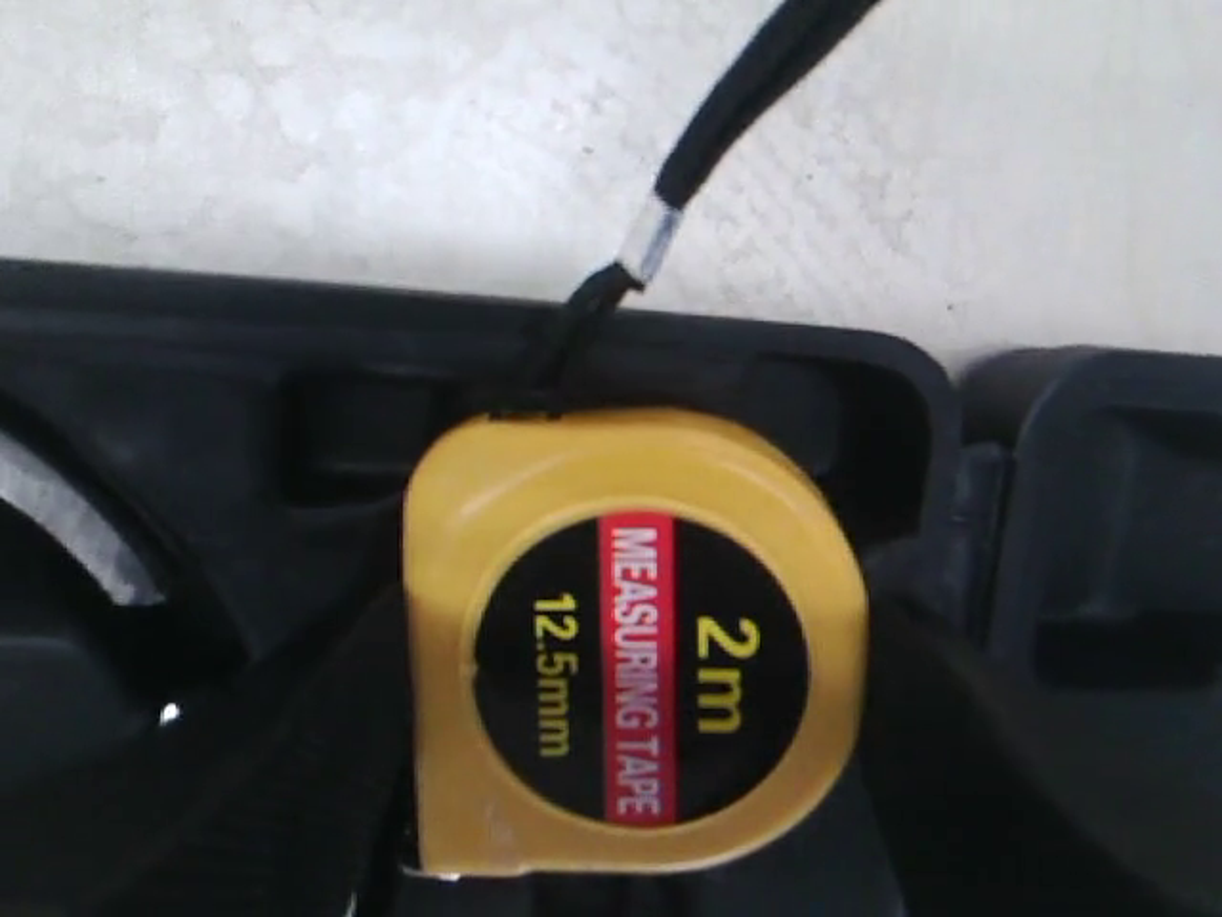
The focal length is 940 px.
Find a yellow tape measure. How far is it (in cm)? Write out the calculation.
Position in the image: (640, 640)
Endpoints: (626, 412), (650, 870)
Size in pixels = √((650 - 626)² + (870 - 412)²) = 459 px
Real size ≈ 5.8 cm
Depth = focal length × real size / size in pixels = 940 × 5.8 / 459 = 11.9 cm
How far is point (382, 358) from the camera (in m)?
0.118
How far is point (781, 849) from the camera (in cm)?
13.9
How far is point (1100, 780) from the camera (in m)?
0.075
